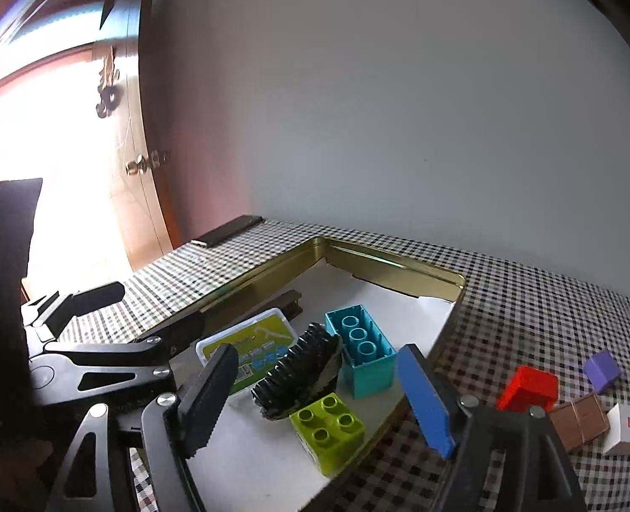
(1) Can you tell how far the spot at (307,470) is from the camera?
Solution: Roughly 120 mm.
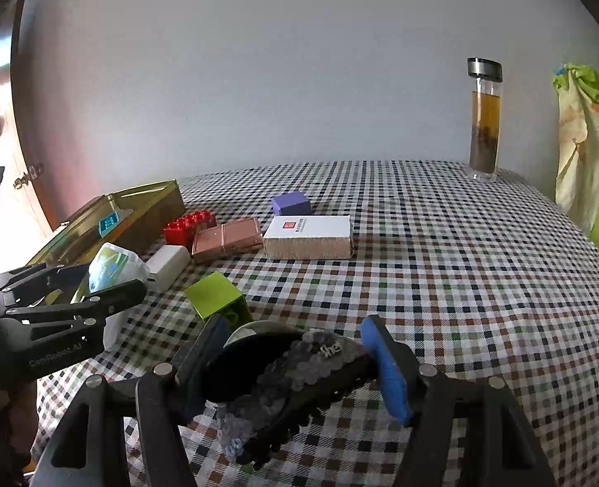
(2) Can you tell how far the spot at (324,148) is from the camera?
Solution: Roughly 463 mm.
